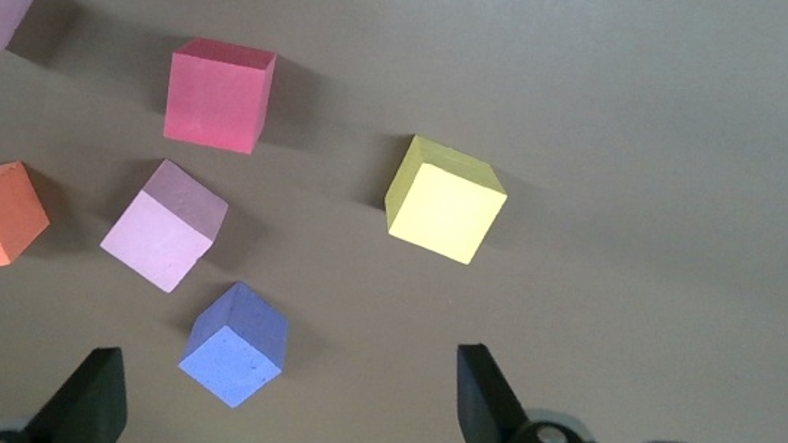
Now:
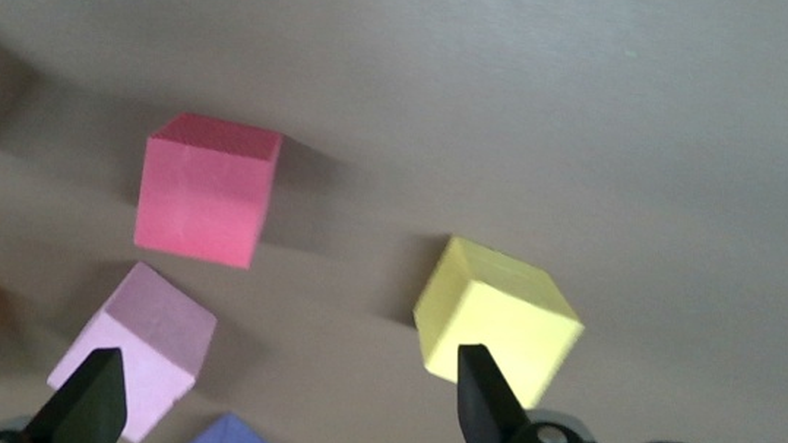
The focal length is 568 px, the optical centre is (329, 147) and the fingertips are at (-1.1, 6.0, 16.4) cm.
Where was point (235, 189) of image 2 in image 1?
[240, 92]
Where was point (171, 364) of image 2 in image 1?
[194, 231]
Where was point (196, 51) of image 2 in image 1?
out of view
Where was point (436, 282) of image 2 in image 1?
[400, 172]
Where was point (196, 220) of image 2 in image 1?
[210, 116]
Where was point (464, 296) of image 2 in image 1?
[417, 174]
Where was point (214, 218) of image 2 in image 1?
[224, 115]
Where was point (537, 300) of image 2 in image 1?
[475, 179]
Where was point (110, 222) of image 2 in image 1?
[142, 128]
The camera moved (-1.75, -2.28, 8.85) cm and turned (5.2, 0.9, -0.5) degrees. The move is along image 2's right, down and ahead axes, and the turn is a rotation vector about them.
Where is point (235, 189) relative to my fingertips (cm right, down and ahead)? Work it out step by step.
Same point in image 1: (240, 92)
Lens distortion: small
Without the rotation = (240, 92) rotated by (-5.2, -0.9, 0.5) degrees = (232, 143)
Disparity in y = 143 - 189 = -46 px
Pixels from centre = 143 - 147 = -4 px
Depth = (focal length × move down - pixels from centre × move ahead) / disparity = (568 × (-2.28) - (-4) × 8.85) / (-46) = (-1295.04 - (-35.4)) / (-46) = -1259.64 / (-46) = 27.4 cm
Right of the camera = (x - centre x) × depth / focal length = (235 - 329) × 27.4 / 568 = -4.5 cm
Down from the camera = (y - centre y) × depth / focal length = (189 - 147) × 27.4 / 568 = 2.0 cm
From the fingertips = (right, down, depth) - fingertips = (-4.5, 2.0, 27.4) - (-1.1, 6.0, 16.4) = (-3.4, -4.0, 11.0) cm
Would closing now pinch that exact spot? no
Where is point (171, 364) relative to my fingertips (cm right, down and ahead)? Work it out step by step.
Same point in image 1: (194, 231)
Lens distortion: small
Without the rotation = (194, 231) rotated by (-5.2, -0.9, 0.5) degrees = (181, 284)
Disparity in y = 284 - 364 = -80 px
Pixels from centre = 284 - 147 = 137 px
Depth = (focal length × move down - pixels from centre × move ahead) / disparity = (568 × (-2.28) - 137 × 8.85) / (-80) = (-1295.04 - 1212.45) / (-80) = -2507.49 / (-80) = 31.3 cm
Right of the camera = (x - centre x) × depth / focal length = (171 - 329) × 31.3 / 568 = -8.7 cm
Down from the camera = (y - centre y) × depth / focal length = (364 - 147) × 31.3 / 568 = 12.0 cm
From the fingertips = (right, down, depth) - fingertips = (-8.7, 12.0, 31.3) - (-1.1, 6.0, 16.4) = (-7.6, 6.0, 14.9) cm
Would closing now pinch that exact spot? no
